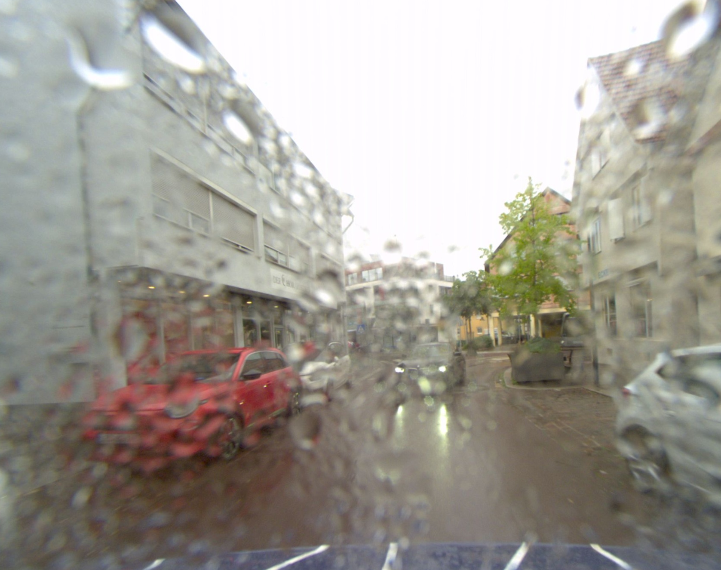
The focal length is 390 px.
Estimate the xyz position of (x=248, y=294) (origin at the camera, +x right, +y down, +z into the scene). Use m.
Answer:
(-3.50, 0.39, 12.87)

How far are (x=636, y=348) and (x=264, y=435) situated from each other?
12190 millimetres

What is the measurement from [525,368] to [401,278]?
42497 millimetres

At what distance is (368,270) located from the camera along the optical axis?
61865 millimetres

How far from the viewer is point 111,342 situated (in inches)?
344

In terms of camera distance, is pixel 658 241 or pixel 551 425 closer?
pixel 551 425

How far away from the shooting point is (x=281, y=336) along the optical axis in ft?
55.4

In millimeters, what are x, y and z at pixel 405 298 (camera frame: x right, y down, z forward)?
(6227, 1927, 52689)

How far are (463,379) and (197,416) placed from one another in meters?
12.0

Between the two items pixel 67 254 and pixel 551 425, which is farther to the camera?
pixel 67 254

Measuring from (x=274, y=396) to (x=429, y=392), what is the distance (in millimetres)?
6689

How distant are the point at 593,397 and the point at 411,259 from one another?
48.4 metres

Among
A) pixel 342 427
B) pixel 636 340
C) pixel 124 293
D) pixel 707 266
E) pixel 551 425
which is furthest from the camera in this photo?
pixel 636 340

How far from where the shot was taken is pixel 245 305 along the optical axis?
1552 centimetres

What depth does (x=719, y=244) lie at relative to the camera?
879 cm

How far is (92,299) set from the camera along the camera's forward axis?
8.22 meters

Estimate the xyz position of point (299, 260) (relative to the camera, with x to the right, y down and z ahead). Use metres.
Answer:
(-2.54, -0.94, 17.26)

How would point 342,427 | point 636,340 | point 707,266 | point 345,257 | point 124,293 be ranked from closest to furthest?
point 342,427 < point 707,266 < point 124,293 < point 636,340 < point 345,257

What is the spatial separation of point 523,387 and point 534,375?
1.73 ft

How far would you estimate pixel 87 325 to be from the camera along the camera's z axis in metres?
8.47

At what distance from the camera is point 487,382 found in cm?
1363

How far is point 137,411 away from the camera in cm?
476

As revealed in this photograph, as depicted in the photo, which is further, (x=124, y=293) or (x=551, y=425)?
(x=124, y=293)
